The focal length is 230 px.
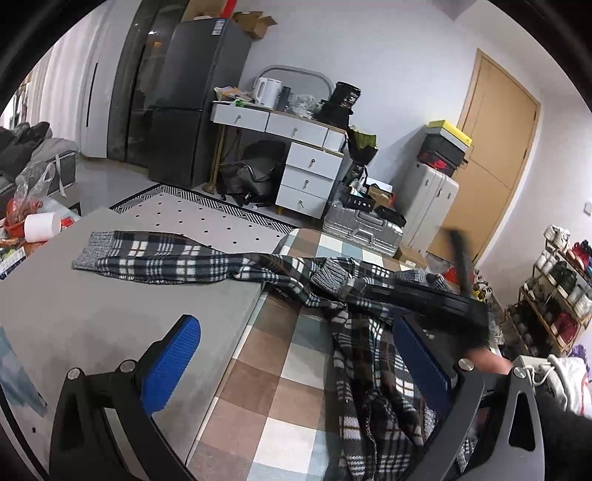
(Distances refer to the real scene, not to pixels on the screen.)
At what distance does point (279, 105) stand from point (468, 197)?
173.0 centimetres

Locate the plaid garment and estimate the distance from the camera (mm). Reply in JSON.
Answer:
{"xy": [355, 333], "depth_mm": 328}

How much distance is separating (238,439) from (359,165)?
159.9cm

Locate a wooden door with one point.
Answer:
(496, 148)

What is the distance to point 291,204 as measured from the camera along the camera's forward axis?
1520mm

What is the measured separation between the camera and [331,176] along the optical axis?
1.380m

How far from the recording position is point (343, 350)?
0.302 metres

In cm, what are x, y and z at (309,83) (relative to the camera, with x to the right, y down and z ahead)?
(8.7, -129.8, 139.7)

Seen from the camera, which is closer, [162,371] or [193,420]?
[162,371]

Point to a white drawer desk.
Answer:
(292,148)

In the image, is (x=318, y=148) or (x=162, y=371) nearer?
(x=162, y=371)

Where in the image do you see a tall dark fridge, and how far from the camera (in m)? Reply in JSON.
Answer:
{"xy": [192, 99], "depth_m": 1.197}

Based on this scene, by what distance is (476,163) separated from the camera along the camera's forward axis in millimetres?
1394

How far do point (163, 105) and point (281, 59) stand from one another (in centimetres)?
99.5

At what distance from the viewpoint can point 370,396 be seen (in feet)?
0.773

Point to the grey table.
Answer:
(93,325)

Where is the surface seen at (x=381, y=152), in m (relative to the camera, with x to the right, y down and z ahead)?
(0.663, -0.789, 1.588)

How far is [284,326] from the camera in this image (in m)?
0.334

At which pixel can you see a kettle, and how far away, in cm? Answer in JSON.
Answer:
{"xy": [266, 91], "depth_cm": 117.2}

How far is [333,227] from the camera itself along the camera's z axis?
4.211ft

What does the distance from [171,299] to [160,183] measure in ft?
5.551

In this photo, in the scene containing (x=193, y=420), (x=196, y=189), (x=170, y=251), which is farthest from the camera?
(x=196, y=189)

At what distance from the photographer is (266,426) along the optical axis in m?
0.198
